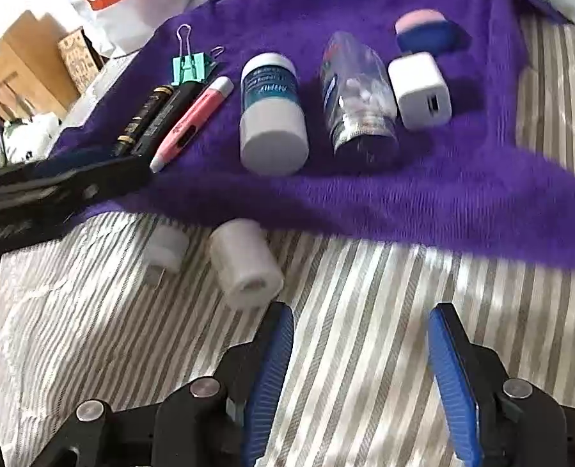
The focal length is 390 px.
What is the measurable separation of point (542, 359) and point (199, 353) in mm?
155

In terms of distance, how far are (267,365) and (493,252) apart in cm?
10.2

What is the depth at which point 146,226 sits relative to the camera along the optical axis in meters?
0.26

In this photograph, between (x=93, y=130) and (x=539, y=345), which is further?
(x=93, y=130)

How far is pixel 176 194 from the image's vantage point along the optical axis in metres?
0.21

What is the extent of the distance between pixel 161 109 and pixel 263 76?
0.406 feet

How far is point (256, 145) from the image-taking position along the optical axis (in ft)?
0.63

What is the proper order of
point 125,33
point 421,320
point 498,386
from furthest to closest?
point 125,33, point 421,320, point 498,386

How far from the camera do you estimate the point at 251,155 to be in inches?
7.78

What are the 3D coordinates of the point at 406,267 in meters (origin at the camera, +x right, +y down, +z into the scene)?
(0.051, 0.015, 0.163)

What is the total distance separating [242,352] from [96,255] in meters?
0.22

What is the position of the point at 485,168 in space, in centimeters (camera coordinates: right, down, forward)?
(7.0, -2.3, 12.5)

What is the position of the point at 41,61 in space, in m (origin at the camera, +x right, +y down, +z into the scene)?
(-0.610, -0.388, 0.744)

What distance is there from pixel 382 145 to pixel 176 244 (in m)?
0.12

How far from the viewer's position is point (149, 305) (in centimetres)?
22.0

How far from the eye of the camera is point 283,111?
0.638 feet

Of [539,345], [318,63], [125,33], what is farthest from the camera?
[125,33]

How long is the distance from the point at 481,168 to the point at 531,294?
5.5cm

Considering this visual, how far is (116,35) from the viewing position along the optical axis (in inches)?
16.45

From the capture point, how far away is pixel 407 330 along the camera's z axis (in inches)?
5.91

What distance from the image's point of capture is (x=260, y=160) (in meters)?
0.20

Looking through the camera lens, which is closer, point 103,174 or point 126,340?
point 103,174

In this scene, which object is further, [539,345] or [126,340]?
[126,340]
